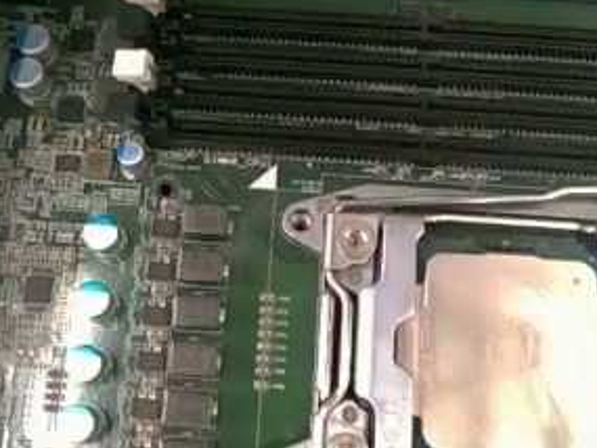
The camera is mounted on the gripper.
[INFO] the cpu at (514,348) distance to camera: 7 inches
[INFO] the surface at (216,82) distance from lens: 8 inches
[INFO] Euclidean distance the surface at (109,172) to the cpu at (514,348): 4 inches
[INFO] the surface at (168,160) z distance from camera: 8 inches
